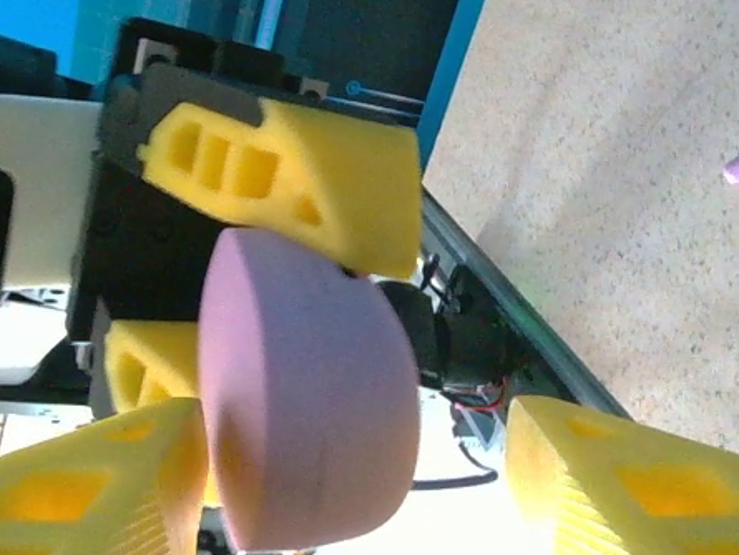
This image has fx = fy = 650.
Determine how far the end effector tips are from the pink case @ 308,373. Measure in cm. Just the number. 1.3
